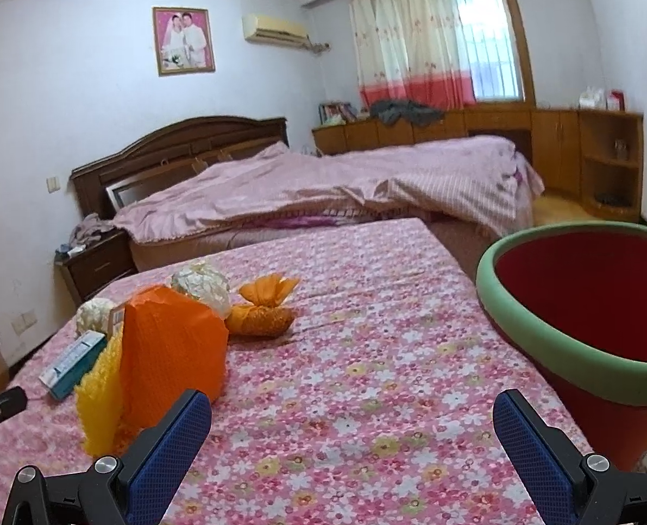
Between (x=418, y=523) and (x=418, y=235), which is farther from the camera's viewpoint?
(x=418, y=235)

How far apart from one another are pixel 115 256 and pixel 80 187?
577mm

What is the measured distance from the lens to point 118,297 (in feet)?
1.51

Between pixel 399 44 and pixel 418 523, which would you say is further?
pixel 399 44

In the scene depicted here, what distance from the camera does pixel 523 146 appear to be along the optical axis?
2.48 metres

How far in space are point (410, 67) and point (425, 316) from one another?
354.0 cm

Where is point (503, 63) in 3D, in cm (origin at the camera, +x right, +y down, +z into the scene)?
(177.6, -212.2, 266.1)

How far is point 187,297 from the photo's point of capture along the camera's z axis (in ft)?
0.64

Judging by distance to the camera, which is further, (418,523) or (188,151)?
(188,151)

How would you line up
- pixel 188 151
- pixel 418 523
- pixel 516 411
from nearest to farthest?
pixel 516 411 → pixel 418 523 → pixel 188 151

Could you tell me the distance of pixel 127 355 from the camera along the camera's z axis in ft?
0.52

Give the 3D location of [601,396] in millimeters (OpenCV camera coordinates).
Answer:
(160, 74, 133)

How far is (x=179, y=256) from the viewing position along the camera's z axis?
1.40m

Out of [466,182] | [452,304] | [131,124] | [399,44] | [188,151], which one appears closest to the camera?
[452,304]

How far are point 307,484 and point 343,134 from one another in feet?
11.83

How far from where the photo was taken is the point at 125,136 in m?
1.91

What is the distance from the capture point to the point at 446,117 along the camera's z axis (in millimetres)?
2760

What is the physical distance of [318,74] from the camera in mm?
3582

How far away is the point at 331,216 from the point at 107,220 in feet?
5.48

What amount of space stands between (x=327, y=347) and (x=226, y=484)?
0.401 ft

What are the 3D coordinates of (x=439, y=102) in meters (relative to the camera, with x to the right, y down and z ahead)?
(1.119, -1.640, 2.965)

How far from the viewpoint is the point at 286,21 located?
2.83 m

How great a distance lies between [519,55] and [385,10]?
4.775 feet
